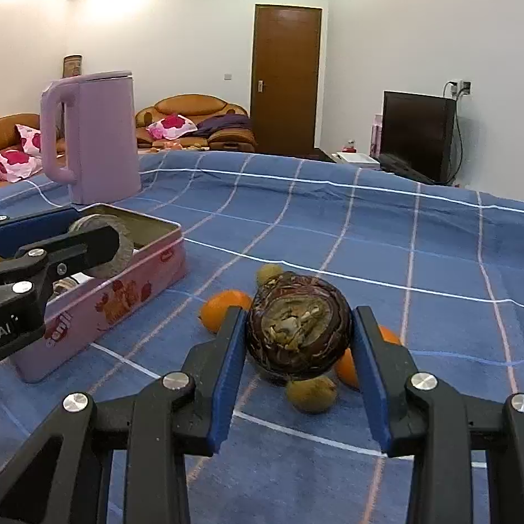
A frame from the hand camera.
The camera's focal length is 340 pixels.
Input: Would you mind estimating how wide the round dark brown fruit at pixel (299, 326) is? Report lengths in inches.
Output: 1.4 in
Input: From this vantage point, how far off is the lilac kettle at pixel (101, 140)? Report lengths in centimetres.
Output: 46.9 cm
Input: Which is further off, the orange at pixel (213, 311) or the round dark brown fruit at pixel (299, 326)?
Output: the orange
